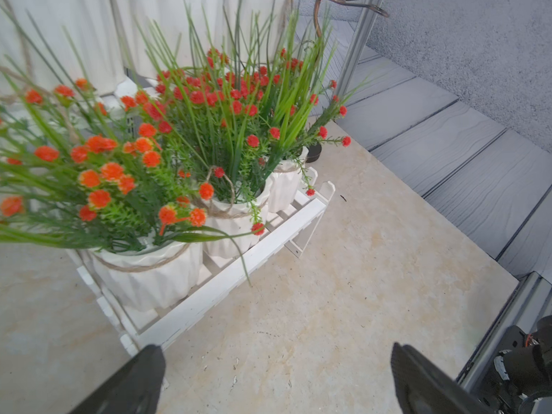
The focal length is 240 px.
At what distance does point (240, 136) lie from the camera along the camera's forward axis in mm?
172

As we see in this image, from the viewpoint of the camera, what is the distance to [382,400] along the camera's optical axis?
1.100 ft

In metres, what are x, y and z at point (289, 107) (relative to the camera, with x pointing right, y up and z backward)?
(0.010, 0.070, -0.184)

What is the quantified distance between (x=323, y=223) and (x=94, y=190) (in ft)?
1.480

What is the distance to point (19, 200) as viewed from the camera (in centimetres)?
10.6

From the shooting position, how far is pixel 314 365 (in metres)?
0.343

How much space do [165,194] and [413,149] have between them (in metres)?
0.781

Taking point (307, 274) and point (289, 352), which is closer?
point (289, 352)

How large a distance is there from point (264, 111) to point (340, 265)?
13.66 inches

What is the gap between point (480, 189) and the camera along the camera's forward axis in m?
0.649

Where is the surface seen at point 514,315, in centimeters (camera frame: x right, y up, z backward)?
(48.0, -20.4, -48.4)

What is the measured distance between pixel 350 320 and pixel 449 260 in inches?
12.21

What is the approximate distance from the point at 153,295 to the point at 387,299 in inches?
15.91

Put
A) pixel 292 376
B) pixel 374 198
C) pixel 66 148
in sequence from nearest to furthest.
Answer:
pixel 66 148, pixel 292 376, pixel 374 198

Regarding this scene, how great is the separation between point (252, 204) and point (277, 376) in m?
0.260

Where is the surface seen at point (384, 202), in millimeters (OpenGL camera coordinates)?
(279, 9, -621)

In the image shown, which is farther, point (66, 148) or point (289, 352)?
point (289, 352)

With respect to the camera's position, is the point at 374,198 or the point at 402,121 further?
the point at 402,121

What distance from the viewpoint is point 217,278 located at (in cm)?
24.2

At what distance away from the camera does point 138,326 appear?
0.201 metres

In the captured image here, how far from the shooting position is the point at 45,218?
4.79 inches

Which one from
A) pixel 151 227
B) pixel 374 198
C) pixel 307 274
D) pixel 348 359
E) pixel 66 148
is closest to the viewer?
pixel 66 148

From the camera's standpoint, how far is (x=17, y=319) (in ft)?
0.961
